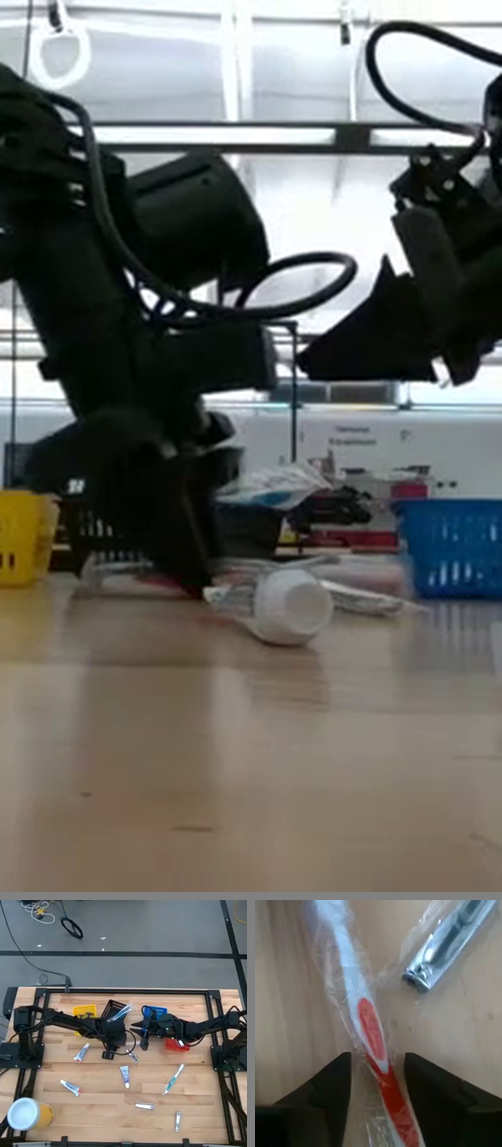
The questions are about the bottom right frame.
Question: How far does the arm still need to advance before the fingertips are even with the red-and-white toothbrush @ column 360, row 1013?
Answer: ~1.2 centimeters

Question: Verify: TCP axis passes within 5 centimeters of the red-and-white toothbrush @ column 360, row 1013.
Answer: yep

